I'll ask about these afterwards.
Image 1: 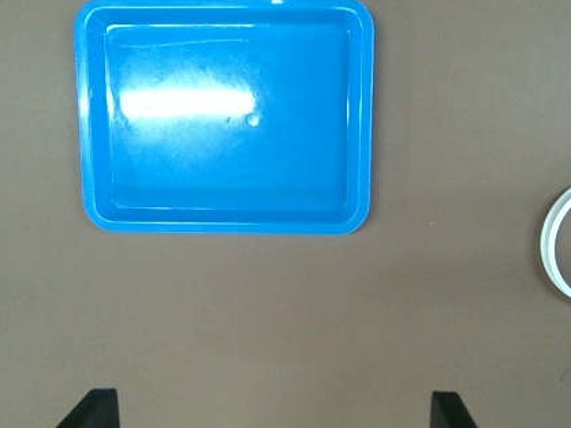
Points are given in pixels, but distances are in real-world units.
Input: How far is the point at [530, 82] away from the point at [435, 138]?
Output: It comes to 12.6 cm.
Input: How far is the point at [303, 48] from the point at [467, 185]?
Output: Approximately 25.1 cm.
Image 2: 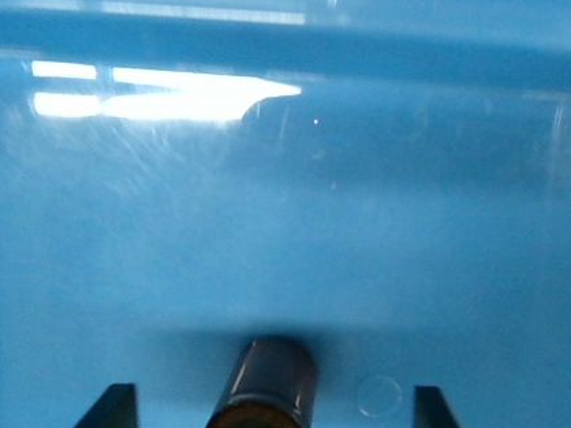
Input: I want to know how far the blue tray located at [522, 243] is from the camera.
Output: Its depth is about 16.8 cm.
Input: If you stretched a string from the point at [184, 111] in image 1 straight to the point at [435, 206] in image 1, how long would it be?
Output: I'd say 31.7 cm.
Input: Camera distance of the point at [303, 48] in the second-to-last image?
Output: The depth is 61.0 cm.
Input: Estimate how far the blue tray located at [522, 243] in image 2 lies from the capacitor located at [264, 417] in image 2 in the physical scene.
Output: Around 9.8 cm, point to point.
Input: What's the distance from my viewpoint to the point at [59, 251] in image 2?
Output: Close to 18.6 cm.
